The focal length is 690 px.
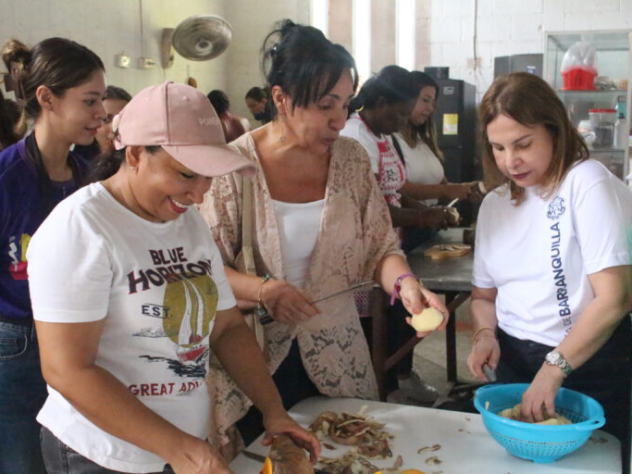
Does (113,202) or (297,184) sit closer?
(113,202)

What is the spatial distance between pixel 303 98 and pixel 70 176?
0.73 m

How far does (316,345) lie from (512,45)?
626cm

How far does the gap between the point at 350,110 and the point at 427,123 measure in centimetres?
88

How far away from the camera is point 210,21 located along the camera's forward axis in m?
6.38

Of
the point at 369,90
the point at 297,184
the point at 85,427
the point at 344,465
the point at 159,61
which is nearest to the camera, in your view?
the point at 85,427

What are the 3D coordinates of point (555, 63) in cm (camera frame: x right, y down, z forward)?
(191, -139, 553)

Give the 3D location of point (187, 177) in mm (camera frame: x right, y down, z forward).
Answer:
(-239, -111, 1273)

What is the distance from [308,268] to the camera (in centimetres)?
181

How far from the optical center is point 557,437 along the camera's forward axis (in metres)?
1.44

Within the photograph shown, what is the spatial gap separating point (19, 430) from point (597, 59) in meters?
4.98

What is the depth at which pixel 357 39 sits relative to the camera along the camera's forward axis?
7.66m

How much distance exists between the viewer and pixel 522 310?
178 cm

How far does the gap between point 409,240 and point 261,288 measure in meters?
2.07

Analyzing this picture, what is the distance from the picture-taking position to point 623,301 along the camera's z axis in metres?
1.62

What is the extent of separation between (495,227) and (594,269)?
318mm

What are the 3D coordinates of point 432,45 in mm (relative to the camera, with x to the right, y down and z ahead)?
(1262, -2070, 7474)

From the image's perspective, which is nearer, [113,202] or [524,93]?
[113,202]

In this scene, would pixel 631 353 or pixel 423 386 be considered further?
pixel 423 386

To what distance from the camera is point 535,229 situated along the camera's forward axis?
5.75 feet

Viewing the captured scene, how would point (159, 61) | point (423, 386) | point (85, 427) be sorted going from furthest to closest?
point (159, 61), point (423, 386), point (85, 427)

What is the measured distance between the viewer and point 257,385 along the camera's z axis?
1.50 meters

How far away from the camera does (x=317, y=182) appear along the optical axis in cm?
185
